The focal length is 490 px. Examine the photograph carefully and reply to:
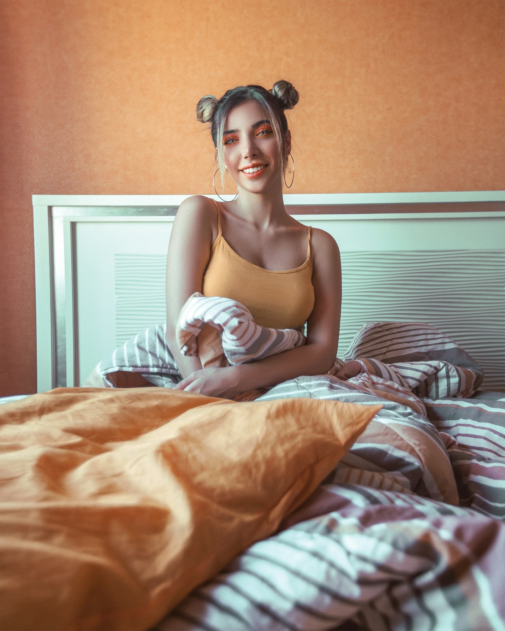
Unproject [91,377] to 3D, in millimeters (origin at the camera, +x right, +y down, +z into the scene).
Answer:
(-338, 131, 1036)

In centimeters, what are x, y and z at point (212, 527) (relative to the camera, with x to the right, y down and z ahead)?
(-3, 14, 32)

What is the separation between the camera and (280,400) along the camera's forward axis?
439 millimetres

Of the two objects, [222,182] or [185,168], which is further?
[185,168]

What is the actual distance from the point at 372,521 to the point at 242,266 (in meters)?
0.82

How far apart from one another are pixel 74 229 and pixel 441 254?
1252mm

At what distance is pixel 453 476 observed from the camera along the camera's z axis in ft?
1.91

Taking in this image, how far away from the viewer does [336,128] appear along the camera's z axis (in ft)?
6.04

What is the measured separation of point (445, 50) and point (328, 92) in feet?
1.49

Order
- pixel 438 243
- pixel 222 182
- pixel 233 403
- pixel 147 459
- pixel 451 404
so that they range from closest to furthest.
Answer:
pixel 147 459 < pixel 233 403 < pixel 451 404 < pixel 222 182 < pixel 438 243

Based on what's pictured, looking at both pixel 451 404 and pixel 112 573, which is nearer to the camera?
pixel 112 573

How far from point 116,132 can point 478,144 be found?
1.35 metres

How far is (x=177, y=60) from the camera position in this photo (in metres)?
1.82

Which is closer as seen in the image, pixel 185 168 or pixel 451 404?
pixel 451 404

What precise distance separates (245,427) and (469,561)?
19 centimetres

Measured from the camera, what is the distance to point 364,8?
1.81m

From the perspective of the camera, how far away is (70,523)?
1.01 ft

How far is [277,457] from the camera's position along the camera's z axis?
0.38 m

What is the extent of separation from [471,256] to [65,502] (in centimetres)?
163

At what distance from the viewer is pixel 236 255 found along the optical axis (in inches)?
44.8

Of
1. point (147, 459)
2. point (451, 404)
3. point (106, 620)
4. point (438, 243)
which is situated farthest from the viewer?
point (438, 243)

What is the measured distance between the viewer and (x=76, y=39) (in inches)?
71.2

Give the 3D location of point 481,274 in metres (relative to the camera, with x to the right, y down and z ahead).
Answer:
(0.78, -0.14, 1.67)
